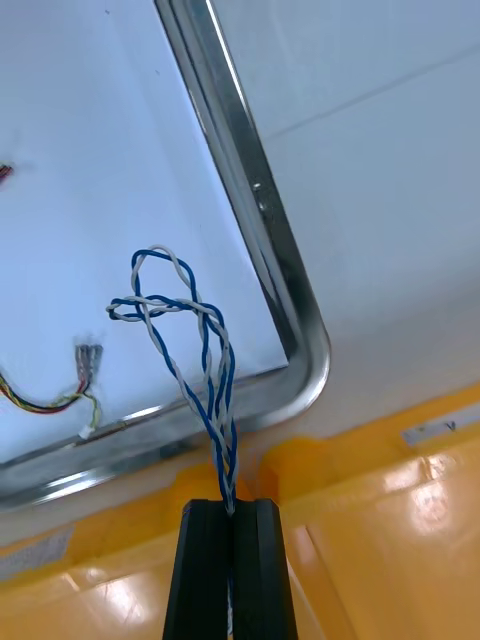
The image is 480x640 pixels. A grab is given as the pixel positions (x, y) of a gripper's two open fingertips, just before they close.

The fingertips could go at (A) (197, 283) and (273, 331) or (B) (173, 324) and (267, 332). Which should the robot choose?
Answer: B

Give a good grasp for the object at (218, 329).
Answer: [[207, 351], [219, 309]]

